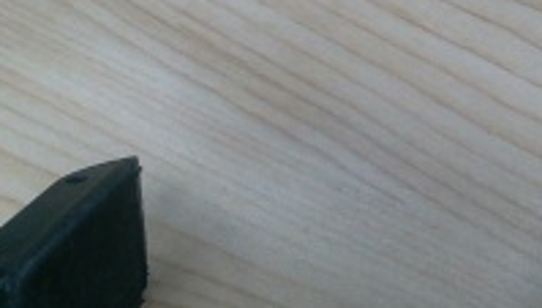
The spot at pixel <390, 298> sits 9.8 centimeters from the camera.
The distance between the camera and the spot at pixel <407, 1> comes out to 12.9 centimeters.
In this photo, of the spot at pixel <47, 83> and the spot at pixel <156, 301>, the more distant one is the spot at pixel <47, 83>.
